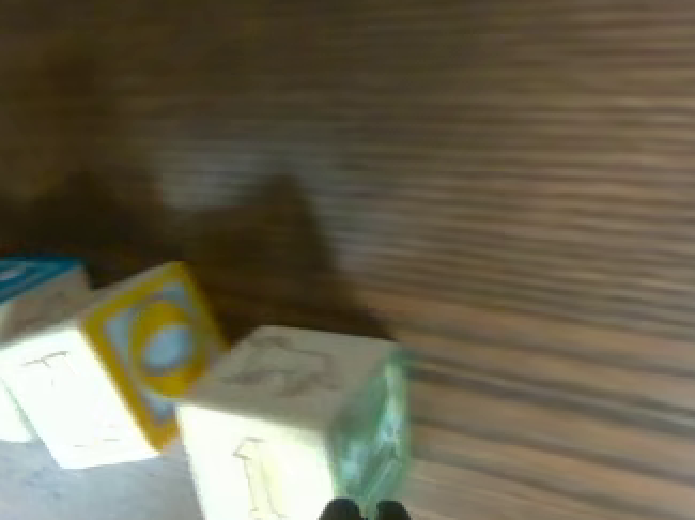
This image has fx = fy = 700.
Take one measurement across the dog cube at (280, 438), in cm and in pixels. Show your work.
Actual span ≈ 4.3 cm
Edges: (182, 438), (407, 438)
Apparent span = 407 − 182 = 225 px
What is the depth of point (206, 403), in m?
0.116
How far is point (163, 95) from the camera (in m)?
0.134
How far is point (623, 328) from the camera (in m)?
0.112
